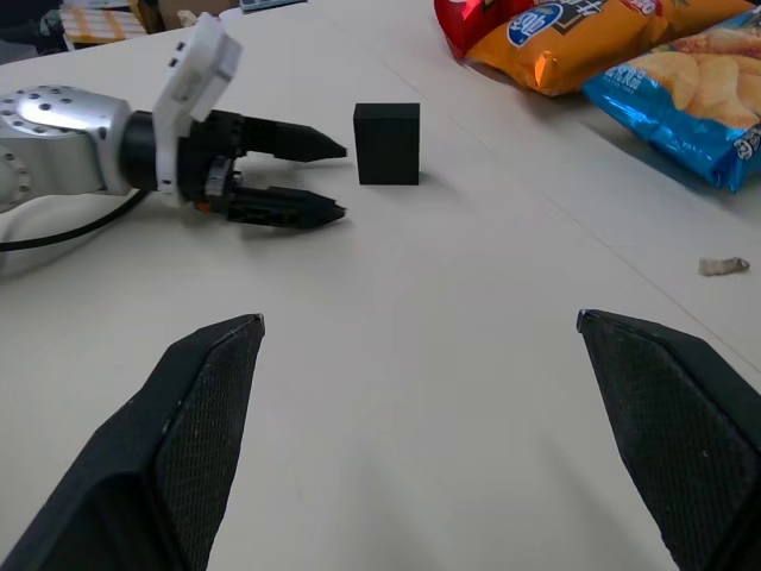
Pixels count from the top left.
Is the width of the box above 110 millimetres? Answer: Nope.
